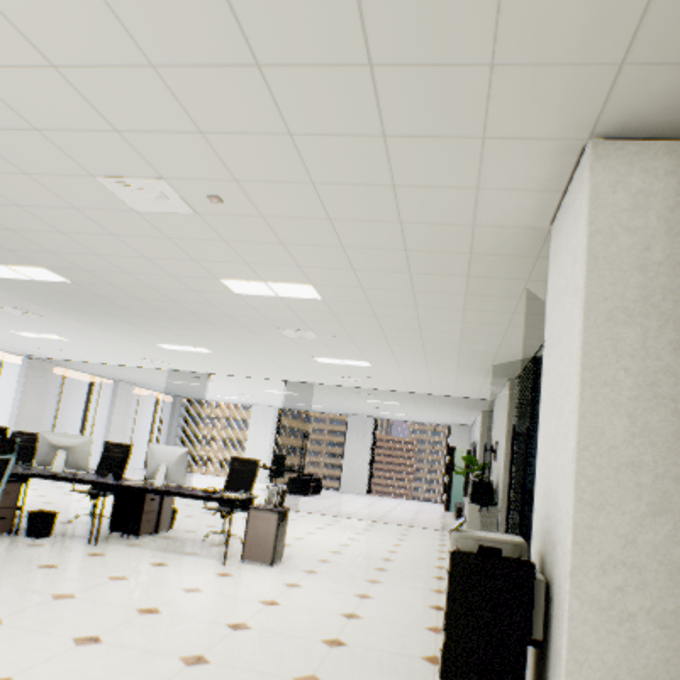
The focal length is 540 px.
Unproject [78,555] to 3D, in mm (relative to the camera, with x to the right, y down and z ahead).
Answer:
(-2802, 2339, 5881)

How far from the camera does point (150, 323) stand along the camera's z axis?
832cm

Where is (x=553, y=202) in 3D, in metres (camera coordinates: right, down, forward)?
(1.29, -0.82, 3.24)

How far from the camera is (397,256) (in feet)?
14.5

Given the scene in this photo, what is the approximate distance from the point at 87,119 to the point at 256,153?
0.91m

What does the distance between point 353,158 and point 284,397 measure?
584 inches

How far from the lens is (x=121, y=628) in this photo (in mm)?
3812

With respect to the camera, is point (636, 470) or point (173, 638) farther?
point (173, 638)

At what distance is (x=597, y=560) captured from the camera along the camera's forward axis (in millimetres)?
2186

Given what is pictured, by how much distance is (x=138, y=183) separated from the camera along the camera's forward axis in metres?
3.76

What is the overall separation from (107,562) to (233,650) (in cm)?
273

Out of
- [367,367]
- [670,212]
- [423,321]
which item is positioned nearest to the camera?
[670,212]

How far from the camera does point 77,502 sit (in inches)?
391

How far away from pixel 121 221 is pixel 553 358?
3.44 m

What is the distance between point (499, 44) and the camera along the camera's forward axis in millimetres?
2144

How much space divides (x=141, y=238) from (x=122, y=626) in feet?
10.0

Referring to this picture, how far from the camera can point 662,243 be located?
2438mm

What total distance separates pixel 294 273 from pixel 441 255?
1531 mm

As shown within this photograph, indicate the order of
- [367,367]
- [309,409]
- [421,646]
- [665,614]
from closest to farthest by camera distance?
[665,614] → [421,646] → [367,367] → [309,409]

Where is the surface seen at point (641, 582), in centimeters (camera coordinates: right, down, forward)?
(126, 101, 213)

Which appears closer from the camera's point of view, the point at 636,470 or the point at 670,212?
the point at 636,470

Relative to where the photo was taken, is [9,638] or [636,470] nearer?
[636,470]

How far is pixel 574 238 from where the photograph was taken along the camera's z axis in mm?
2761
